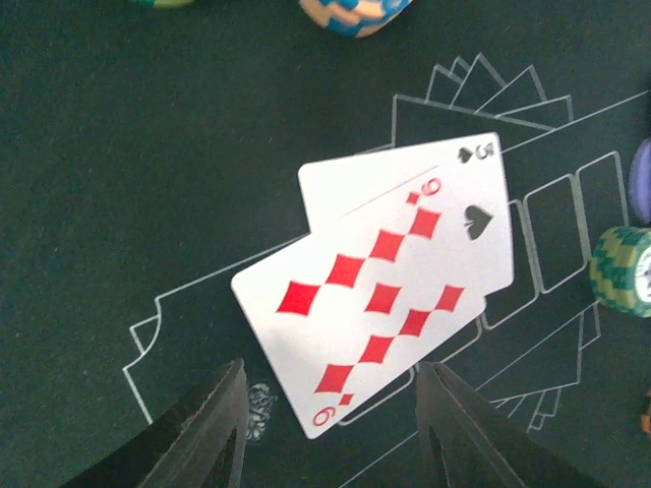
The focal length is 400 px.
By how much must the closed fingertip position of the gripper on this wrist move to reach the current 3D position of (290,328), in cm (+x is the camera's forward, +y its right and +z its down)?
(2.6, -1.2, -0.8)

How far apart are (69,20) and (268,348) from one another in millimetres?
98

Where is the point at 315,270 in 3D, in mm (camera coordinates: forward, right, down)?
(124, -2, 8)

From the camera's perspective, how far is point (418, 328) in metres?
0.14

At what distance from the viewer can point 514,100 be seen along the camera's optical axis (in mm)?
156

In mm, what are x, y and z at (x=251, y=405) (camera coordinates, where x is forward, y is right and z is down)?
(120, -21, 48)

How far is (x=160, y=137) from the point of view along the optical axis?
0.337ft

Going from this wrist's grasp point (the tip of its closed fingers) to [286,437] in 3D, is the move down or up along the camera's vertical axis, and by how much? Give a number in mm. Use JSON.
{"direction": "down", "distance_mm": 28}

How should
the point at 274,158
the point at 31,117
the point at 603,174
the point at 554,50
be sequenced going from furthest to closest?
the point at 603,174
the point at 554,50
the point at 274,158
the point at 31,117

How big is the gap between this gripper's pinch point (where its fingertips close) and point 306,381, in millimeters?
33

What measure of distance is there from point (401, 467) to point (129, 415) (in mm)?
98

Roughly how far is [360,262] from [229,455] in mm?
69

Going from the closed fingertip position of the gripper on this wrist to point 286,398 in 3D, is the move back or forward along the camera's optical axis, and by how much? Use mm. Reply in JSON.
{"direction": "forward", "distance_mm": 29}

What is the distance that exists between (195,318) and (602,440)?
21.7 cm

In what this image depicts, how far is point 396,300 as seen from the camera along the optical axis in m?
0.14

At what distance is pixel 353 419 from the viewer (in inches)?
5.33

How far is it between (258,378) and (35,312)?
0.200ft

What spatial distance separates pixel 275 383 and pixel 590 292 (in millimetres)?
158

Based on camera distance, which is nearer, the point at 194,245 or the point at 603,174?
the point at 194,245

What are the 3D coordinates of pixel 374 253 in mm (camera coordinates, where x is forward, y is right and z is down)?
(132, 18, 3)

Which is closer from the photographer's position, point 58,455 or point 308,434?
point 58,455

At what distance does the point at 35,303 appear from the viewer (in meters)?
0.09

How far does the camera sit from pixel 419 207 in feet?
0.46

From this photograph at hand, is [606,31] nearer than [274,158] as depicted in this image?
No

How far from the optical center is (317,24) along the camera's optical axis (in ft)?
0.39

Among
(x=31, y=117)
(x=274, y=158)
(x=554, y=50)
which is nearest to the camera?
(x=31, y=117)

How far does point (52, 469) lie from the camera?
0.10m
